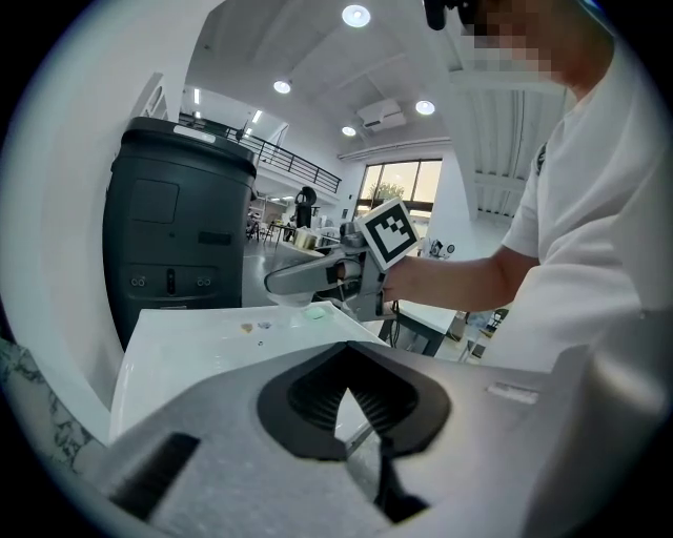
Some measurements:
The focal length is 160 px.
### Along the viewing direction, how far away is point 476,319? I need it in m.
The range from the camera to point 476,319 is 2.84 metres.

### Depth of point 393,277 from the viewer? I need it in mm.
Looking through the camera, point 393,277 is about 209 millimetres away.

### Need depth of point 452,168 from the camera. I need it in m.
Point 452,168 sits 3.57 metres from the camera.

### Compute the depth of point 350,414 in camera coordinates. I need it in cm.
Measured from the camera, point 350,414 is 26 centimetres away.

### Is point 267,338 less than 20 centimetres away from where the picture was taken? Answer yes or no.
No.

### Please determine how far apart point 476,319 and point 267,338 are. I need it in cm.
The Euclidean distance from point 476,319 to point 267,338 measures 423 centimetres.

